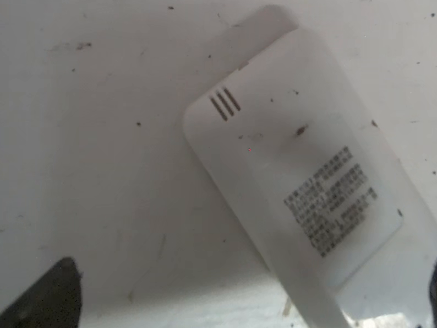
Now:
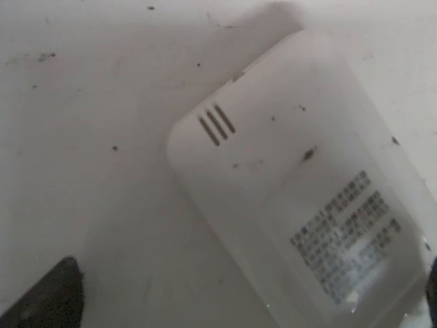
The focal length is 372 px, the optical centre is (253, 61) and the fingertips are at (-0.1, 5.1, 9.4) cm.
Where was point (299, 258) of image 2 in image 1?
[291, 217]
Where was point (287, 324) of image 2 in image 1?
[281, 276]
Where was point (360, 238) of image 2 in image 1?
[342, 203]
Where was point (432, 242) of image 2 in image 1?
[404, 210]
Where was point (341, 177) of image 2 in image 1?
[327, 150]
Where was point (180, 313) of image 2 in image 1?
[190, 265]
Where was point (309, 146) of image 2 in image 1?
[301, 124]
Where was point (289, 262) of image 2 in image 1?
[282, 221]
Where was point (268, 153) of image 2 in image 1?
[267, 128]
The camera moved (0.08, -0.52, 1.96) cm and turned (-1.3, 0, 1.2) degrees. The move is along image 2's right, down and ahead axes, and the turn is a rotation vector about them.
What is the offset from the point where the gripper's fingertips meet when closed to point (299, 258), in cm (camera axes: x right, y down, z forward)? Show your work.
Match in image 1: (291, 217)
Lens distortion: small
Without the rotation = (291, 217) rotated by (1.3, 0, -1.2) degrees = (294, 206)
Parallax in y = 206 - 258 = -52 px
Pixels from centre = 206 - 61 = 145 px
Depth = (focal length × move down - pixels from centre × move ahead) / parallax = (372 × (-0.52) - 145 × 1.96) / (-52) = (-193.44 - 284.2) / (-52) = -477.64 / (-52) = 9.2 cm
Right of the camera ≈ 1.2 cm
Down from the camera ≈ 4.5 cm
Offset = (right, down, depth) - fingertips = (1.2, 4.5, 9.2) - (-0.1, 5.1, 9.4) = (1.3, -0.6, -0.2) cm
Between the fingers? yes
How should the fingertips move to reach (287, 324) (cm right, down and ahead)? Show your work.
Match in image 1: (281, 276)
Lens distortion: small
Without the rotation = (281, 276) rotated by (1.3, 0, -1.2) degrees = (285, 264)
Parallax in y = 264 - 324 = -60 px
Pixels from centre = 264 - 61 = 203 px
Depth = (focal length × move down - pixels from centre × move ahead) / parallax = (372 × (-0.52) - 203 × 1.96) / (-60) = (-193.44 - 397.88) / (-60) = -591.32 / (-60) = 9.9 cm
Right of the camera ≈ 0.9 cm
Down from the camera ≈ 6.5 cm
Offset = (right, down, depth) - fingertips = (0.9, 6.5, 9.9) - (-0.1, 5.1, 9.4) = (1.0, 1.4, 0.5) cm
Between the fingers? maybe
